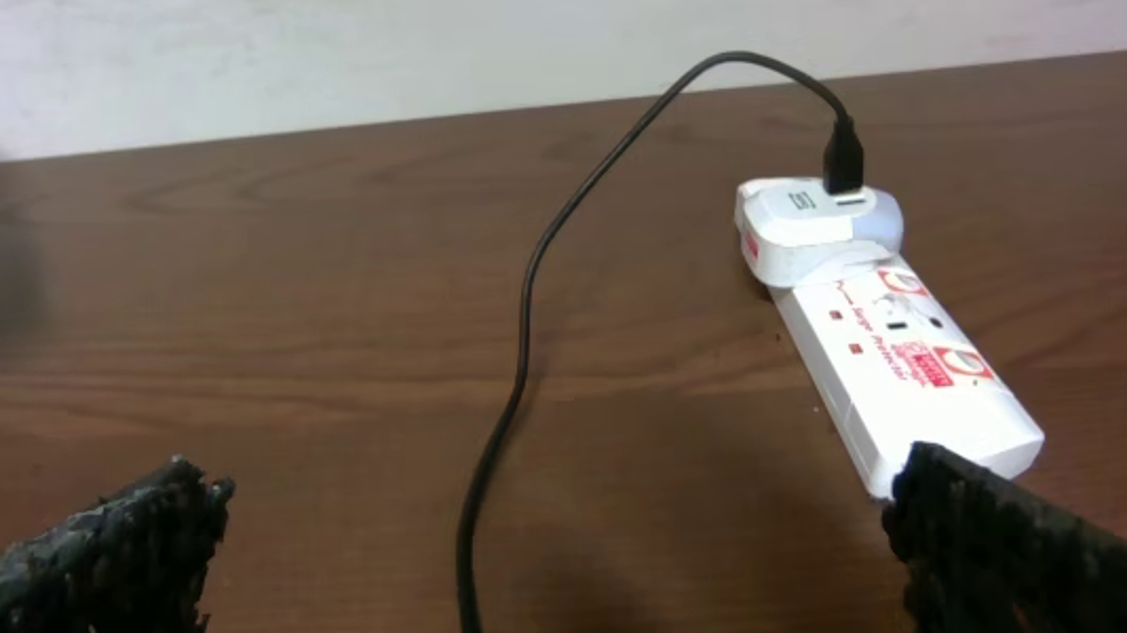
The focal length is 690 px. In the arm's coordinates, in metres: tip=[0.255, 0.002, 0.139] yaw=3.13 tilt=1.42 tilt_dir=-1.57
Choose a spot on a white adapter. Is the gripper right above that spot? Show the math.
White adapter: pixel (912, 389)
Going straight down, the gripper lands: below the image
Gap right in the image: about 0.134 m
Gap up in the image: about 0.138 m
Image right, in the arm's axes = (cos(yaw), sin(yaw)) = (cos(3.13), sin(3.13)) = (-1.000, 0.012)
Image up, in the arm's axes = (-sin(yaw), cos(yaw)) = (-0.012, -1.000)
Move = gap right * image right + gap up * image up = 0.134 * (-1.000, 0.012) + 0.138 * (-0.012, -1.000) = (-0.136, -0.136) m
Target = tip + move = (0.255, 0.002) + (-0.136, -0.136) = (0.119, -0.134) m
Length of the move = sqrt((-0.136)^2 + (-0.136)^2) = 0.192 m
Lined up (within 0.02 m)? 0.192 >= 0.02, so no
